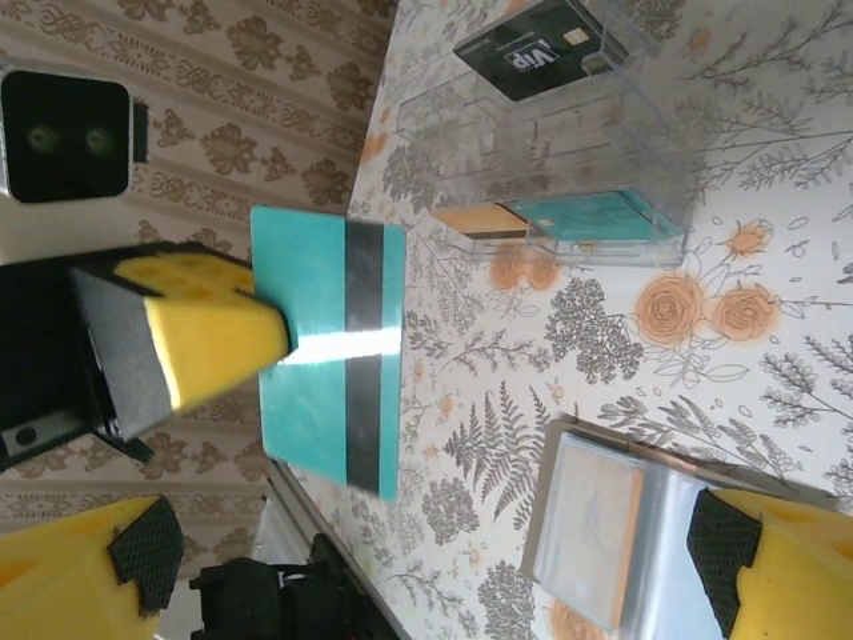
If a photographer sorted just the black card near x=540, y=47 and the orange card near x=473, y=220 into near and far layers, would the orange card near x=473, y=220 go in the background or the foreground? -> The background.
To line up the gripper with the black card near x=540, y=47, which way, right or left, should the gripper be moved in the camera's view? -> Right.
